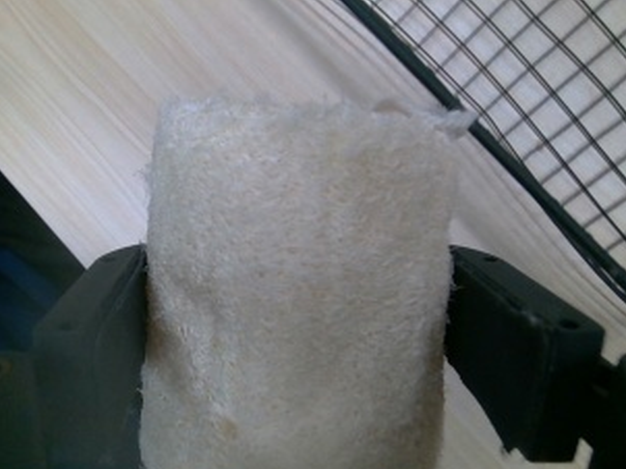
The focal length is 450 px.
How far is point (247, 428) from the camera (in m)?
0.081
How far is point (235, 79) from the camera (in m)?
0.224
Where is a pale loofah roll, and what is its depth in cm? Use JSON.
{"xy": [295, 299], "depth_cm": 7.7}
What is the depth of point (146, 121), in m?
0.246
